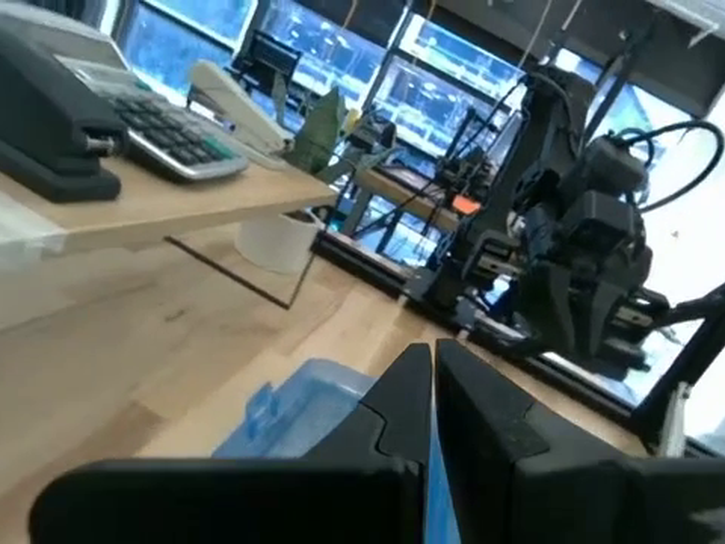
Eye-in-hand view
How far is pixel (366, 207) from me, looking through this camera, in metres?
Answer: 2.21 m.
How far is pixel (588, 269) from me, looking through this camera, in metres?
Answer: 0.44 m.
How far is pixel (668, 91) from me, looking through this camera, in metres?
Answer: 3.86 m.
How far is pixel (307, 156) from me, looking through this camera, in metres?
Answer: 0.59 m.
